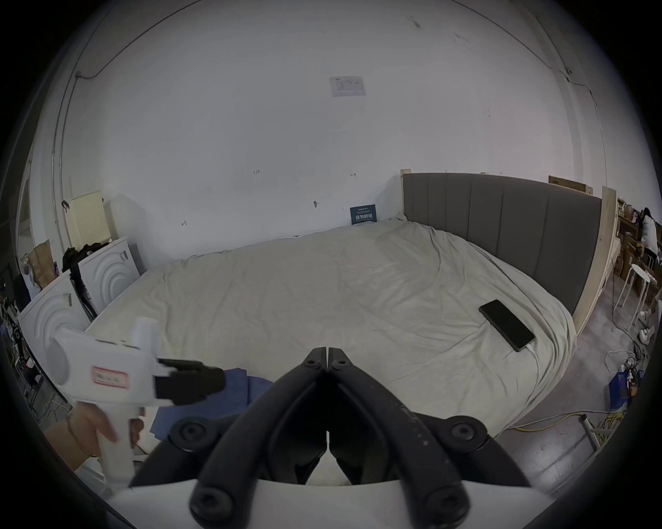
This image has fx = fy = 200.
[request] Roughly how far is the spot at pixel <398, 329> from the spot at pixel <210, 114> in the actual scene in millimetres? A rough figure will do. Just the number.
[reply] 1566
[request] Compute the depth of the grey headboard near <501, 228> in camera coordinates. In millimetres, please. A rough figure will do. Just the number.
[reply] 448
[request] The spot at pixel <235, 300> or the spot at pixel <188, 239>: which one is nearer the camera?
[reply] spot at pixel <235, 300>
